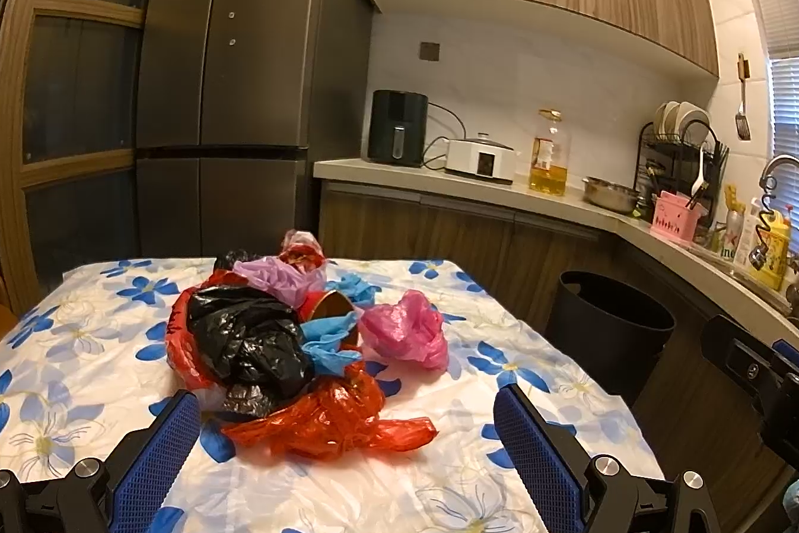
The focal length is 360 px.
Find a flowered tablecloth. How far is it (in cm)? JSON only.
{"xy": [54, 342], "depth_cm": 32.0}
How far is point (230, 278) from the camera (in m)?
0.33
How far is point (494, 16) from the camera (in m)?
1.10
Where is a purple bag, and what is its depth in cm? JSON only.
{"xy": [274, 273], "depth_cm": 35.5}
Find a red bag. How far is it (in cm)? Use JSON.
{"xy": [334, 424], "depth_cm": 25.6}
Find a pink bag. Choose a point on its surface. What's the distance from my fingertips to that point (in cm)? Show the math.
Where the fingertips would meet: pixel (347, 387), depth ≈ 13.1 cm
Pink bag: pixel (404, 326), depth ≈ 32.3 cm
Forward = object depth - fingertip depth = 32.3 - 13.1 = 19.2 cm
Right of the fingertips ≈ 5.2 cm
Down from the fingertips ≈ -0.4 cm
Distance = sqrt(forward^2 + right^2 + down^2) = sqrt(19.2^2 + 5.2^2 + (-0.4)^2) = 19.9 cm
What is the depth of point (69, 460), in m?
0.19
